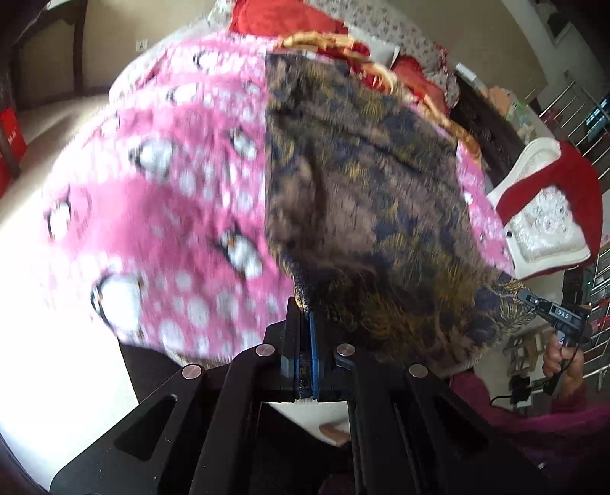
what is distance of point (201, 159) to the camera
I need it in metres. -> 0.217 m.
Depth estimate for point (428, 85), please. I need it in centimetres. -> 83.7 cm.
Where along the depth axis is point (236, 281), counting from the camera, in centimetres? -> 18.9 cm.
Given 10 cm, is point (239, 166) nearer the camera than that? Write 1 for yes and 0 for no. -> 0
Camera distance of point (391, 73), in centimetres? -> 46.8 cm.
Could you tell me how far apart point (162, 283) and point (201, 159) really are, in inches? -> 5.4 in.
